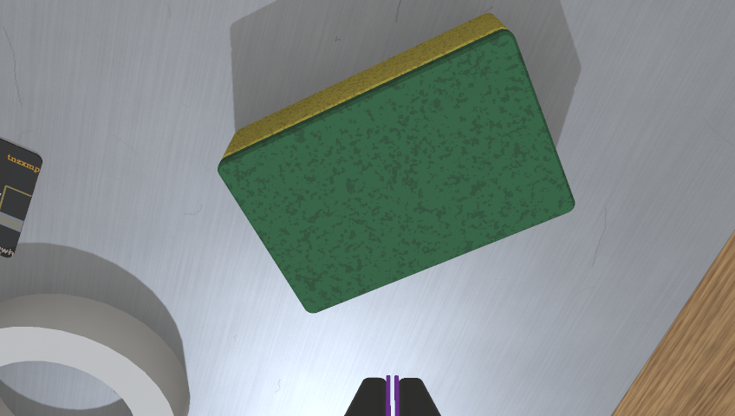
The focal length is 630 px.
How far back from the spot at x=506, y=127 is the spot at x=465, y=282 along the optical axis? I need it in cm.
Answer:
about 7 cm
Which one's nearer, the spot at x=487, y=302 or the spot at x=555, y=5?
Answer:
the spot at x=555, y=5
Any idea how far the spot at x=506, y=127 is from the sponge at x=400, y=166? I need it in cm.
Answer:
about 4 cm
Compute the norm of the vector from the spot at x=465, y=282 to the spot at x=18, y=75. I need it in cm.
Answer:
about 20 cm
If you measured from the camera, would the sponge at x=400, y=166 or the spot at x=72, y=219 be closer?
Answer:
the sponge at x=400, y=166
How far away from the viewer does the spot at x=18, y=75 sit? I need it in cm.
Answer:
about 24 cm
